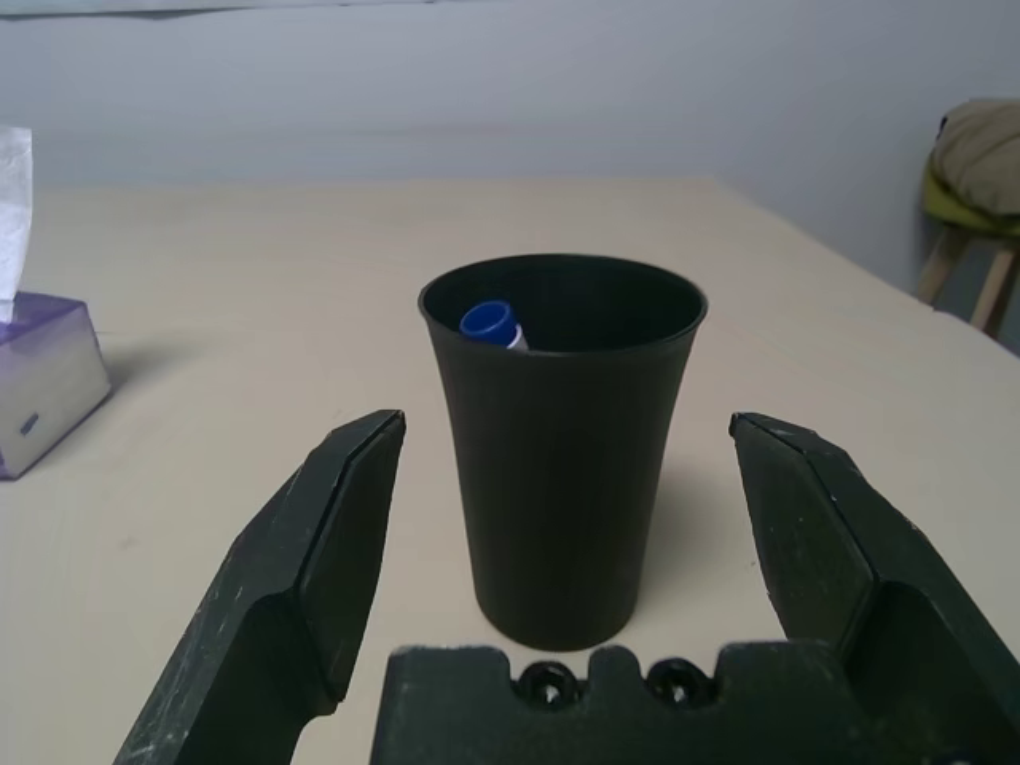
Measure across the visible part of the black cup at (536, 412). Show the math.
Real span ≈ 13.1 cm
Opposite edges: (487, 616), (575, 255)
Apparent span = √((575 − 487)² + (616 − 255)²) = 372 px
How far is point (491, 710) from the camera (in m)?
0.06
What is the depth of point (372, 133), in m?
1.32
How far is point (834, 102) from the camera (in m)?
1.34
